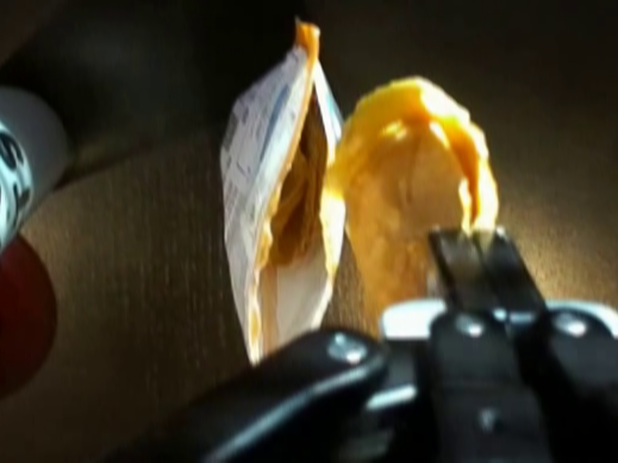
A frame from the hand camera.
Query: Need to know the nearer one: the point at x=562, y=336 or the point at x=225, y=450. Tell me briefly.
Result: The point at x=225, y=450, I think.
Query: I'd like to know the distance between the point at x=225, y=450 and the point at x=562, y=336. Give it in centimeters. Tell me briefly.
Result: They're about 5.2 centimeters apart.
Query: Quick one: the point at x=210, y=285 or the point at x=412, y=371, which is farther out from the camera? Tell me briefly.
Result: The point at x=210, y=285 lies farther out.
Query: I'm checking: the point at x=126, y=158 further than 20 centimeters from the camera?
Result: Yes.
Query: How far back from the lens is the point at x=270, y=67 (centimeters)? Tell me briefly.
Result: It's about 43.0 centimeters away.
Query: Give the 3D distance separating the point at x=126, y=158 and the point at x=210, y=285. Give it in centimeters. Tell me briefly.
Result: ~8.0 centimeters
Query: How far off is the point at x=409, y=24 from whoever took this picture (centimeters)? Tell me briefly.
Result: Roughly 42.2 centimeters.
